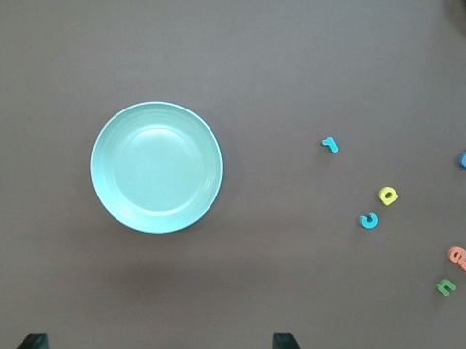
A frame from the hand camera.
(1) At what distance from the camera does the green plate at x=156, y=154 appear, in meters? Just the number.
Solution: 0.584
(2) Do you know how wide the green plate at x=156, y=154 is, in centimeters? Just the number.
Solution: 19.7
